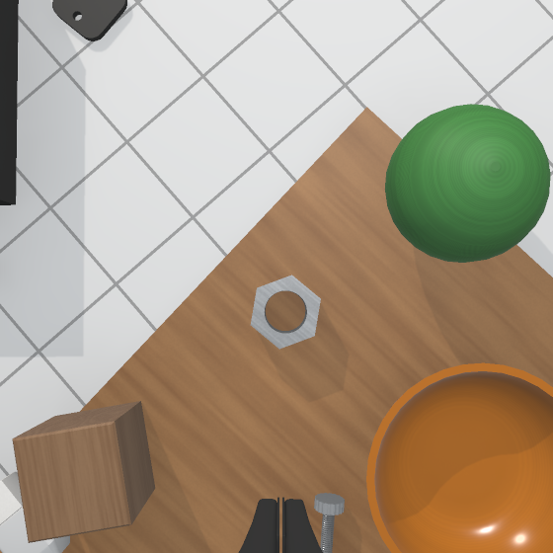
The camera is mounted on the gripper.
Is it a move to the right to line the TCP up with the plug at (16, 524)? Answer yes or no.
No.
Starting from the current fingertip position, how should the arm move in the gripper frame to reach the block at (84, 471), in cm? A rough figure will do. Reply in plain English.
7 centimeters left, 0 centimeters up and 3 centimeters forward to get there.
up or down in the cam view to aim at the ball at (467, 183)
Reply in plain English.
The answer is up.
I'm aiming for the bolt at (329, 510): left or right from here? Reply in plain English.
Right for the bolt at (329, 510).
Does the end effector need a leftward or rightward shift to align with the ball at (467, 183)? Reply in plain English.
Right!
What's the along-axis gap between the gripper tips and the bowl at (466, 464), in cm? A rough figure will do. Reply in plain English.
6 centimeters or so.
